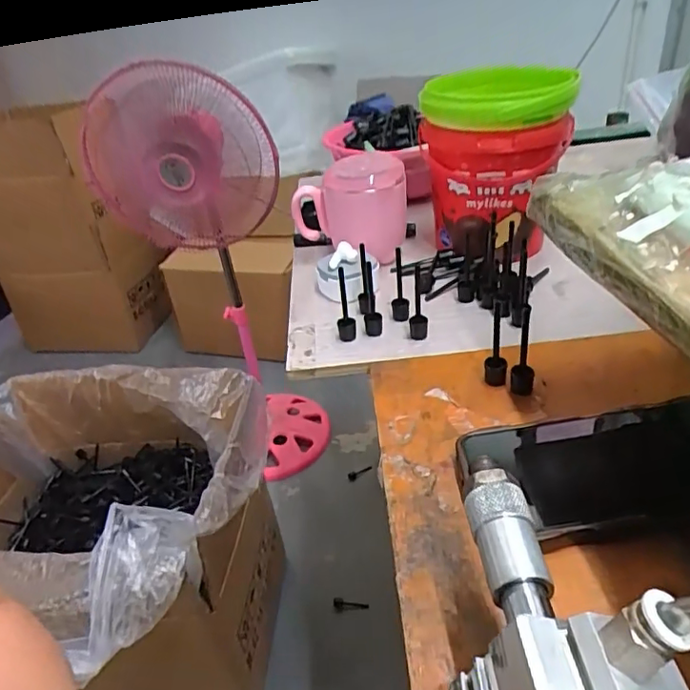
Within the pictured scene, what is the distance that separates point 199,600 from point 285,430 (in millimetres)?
671

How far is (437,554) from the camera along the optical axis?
11.10 inches

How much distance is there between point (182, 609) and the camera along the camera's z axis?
68.7 centimetres

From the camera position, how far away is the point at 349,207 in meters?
0.535

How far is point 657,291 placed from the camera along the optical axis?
0.217m

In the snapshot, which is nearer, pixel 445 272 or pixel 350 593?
pixel 445 272

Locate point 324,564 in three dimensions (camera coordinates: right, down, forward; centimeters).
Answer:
(-4.1, 44.3, 112.7)

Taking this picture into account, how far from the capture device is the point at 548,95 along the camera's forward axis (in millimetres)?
447

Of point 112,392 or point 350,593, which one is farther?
point 350,593

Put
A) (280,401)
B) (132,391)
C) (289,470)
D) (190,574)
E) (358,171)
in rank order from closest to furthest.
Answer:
(358,171)
(190,574)
(132,391)
(289,470)
(280,401)

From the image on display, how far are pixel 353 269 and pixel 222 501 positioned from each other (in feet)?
1.121

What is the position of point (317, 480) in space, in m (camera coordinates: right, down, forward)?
(-0.062, 0.311, 1.280)

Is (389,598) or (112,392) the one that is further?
(389,598)

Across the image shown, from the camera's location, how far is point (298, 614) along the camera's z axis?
102.7 centimetres

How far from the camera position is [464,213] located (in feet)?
1.693

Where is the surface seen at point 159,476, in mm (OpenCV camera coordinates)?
(-304, 217, 918)

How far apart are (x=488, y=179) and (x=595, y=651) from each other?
0.409m

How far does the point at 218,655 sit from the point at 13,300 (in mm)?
1562

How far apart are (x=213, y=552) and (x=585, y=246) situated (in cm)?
58.7

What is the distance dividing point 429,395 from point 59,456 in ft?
2.925

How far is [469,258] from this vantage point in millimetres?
520

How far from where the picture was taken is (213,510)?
66.0 centimetres

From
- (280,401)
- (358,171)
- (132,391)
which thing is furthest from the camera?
(280,401)
